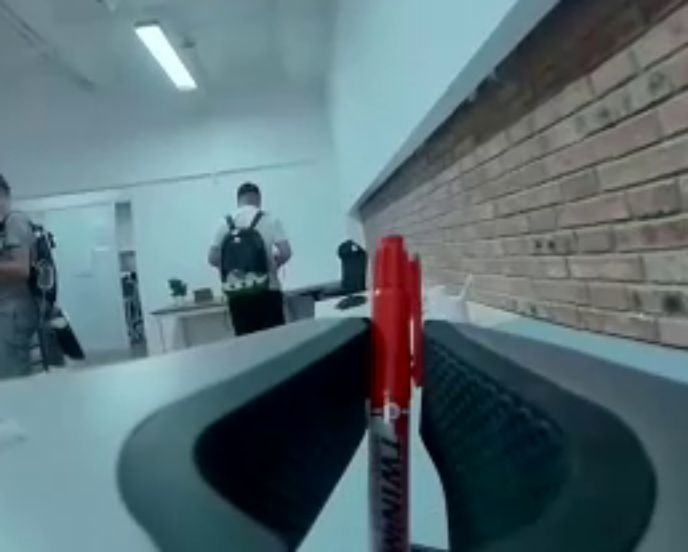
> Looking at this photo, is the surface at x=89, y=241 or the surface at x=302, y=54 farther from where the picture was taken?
the surface at x=89, y=241
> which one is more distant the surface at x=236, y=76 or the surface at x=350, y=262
the surface at x=236, y=76
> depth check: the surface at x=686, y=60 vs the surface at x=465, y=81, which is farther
the surface at x=465, y=81
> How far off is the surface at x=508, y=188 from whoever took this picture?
0.99 m
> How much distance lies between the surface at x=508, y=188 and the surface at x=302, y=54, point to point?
3.27 m
